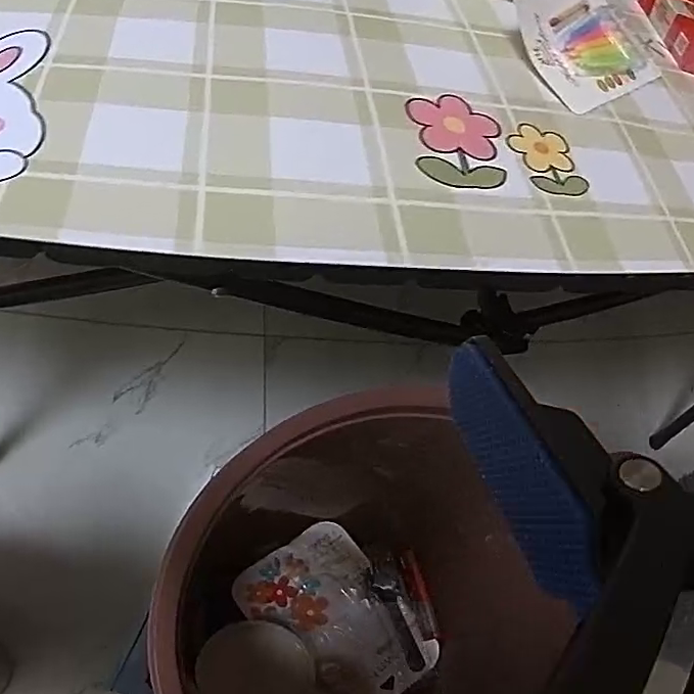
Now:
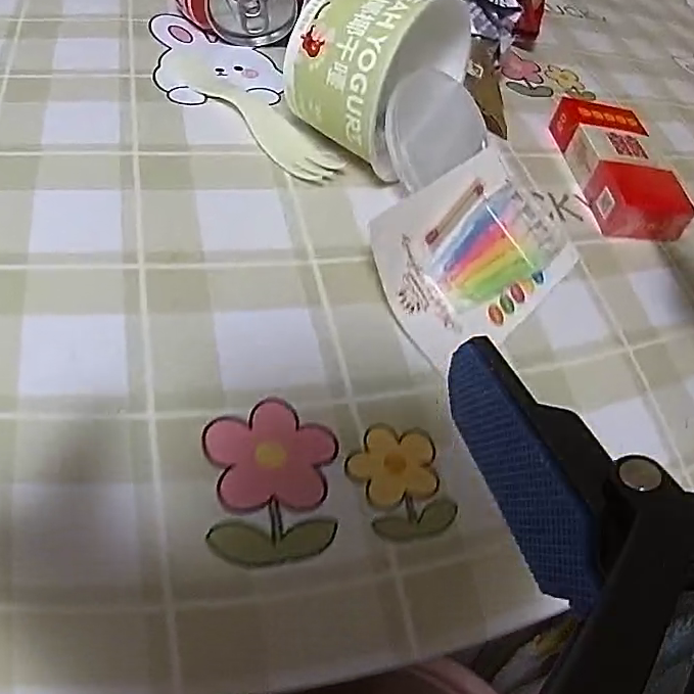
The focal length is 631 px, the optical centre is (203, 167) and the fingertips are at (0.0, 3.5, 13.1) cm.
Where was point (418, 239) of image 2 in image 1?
[545, 20]
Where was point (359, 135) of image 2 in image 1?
out of view
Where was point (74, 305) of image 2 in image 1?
[301, 26]
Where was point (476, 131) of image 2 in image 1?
out of view
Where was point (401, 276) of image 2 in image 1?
[535, 39]
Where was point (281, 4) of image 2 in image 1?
out of view
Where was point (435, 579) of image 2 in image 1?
[579, 222]
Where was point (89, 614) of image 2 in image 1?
[333, 201]
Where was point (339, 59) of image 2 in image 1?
out of view
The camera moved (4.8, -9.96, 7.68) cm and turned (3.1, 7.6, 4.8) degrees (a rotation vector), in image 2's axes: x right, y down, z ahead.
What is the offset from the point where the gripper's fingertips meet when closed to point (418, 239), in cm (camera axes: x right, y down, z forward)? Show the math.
In image 1: (545, 20)
Lens distortion: too large to triangulate
Depth by eye ≈ 23.0 cm
Right of the camera ≈ 8.2 cm
Down from the camera ≈ 2.8 cm
From the fingertips = (right, down, depth) - fingertips = (8.2, 2.8, 23.0) - (0.0, 3.5, 13.1) = (8.2, -0.7, 9.9) cm
Would closing now pinch that exact spot? no
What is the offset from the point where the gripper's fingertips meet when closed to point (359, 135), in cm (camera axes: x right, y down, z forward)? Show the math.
In image 1: out of view, so can't triangulate
Depth by eye ≈ 25.2 cm
Right of the camera ≈ 6.4 cm
Down from the camera ≈ -1.3 cm
From the fingertips = (right, down, depth) - fingertips = (6.4, -1.3, 25.2) - (0.0, 3.5, 13.1) = (6.4, -4.8, 12.1) cm
Would closing now pinch that exact spot? no
